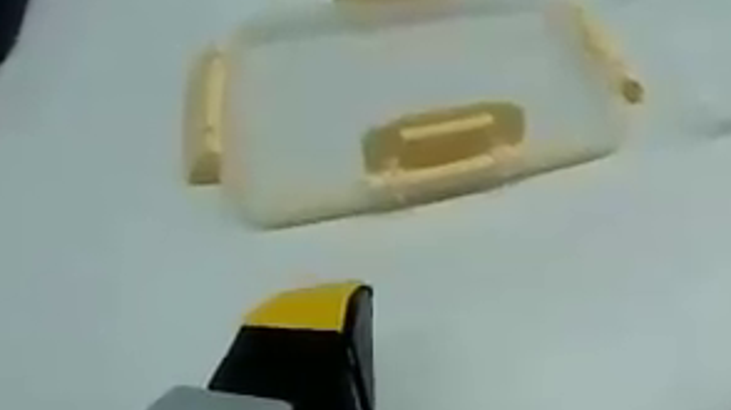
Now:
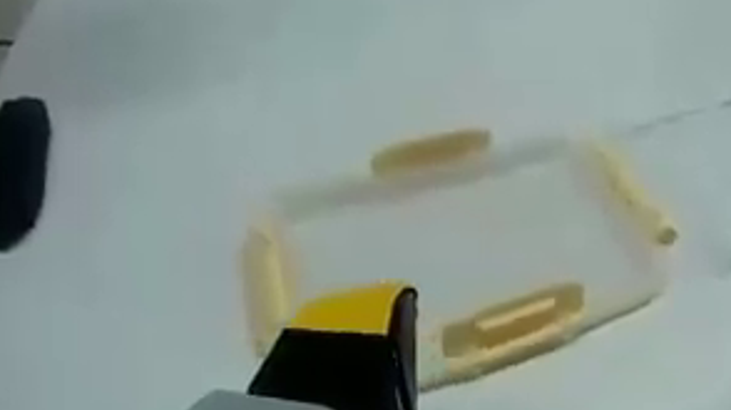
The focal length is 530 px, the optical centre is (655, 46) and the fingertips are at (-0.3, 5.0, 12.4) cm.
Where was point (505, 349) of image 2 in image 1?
[434, 173]
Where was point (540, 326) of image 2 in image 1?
[473, 153]
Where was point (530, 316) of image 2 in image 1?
[461, 134]
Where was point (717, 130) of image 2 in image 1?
[701, 10]
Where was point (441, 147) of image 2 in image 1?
out of view
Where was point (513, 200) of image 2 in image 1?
[475, 41]
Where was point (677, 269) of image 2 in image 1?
[642, 127]
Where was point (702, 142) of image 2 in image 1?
[684, 18]
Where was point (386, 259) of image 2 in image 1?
[333, 89]
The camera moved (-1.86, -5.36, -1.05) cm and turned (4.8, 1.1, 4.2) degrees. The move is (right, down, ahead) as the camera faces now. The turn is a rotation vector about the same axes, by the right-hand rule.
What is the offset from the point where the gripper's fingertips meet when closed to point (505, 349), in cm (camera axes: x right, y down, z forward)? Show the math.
In image 1: (434, 173)
Lens distortion: too large to triangulate
Depth ~ 17.6 cm
Right of the camera ~ -5.8 cm
Down from the camera ~ 11.8 cm
Offset = (right, down, depth) - fingertips = (-5.8, 11.8, 17.6) - (-0.3, 5.0, 12.4) = (-5.5, 6.8, 5.2) cm
Between the fingers? no
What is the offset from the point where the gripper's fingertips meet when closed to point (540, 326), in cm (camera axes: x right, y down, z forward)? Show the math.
In image 1: (473, 153)
Lens distortion: too large to triangulate
Depth ~ 18.5 cm
Right of the camera ~ -4.5 cm
Down from the camera ~ 11.1 cm
Offset = (right, down, depth) - fingertips = (-4.5, 11.1, 18.5) - (-0.3, 5.0, 12.4) = (-4.2, 6.1, 6.1) cm
Between the fingers? no
